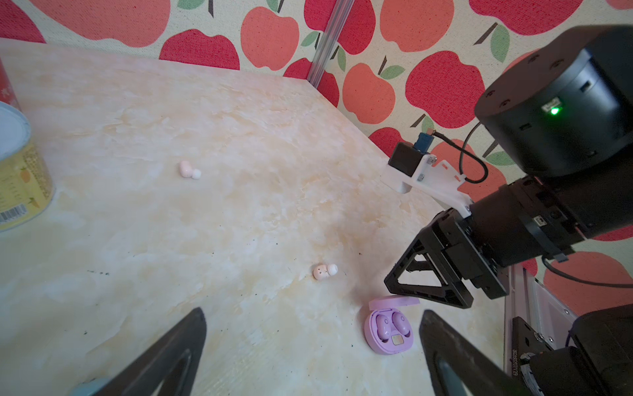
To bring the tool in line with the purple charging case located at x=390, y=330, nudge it right.
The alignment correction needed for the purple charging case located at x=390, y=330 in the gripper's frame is 8.2 cm right and 13.6 cm down.
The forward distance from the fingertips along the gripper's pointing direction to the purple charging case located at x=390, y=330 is 8.4 cm.
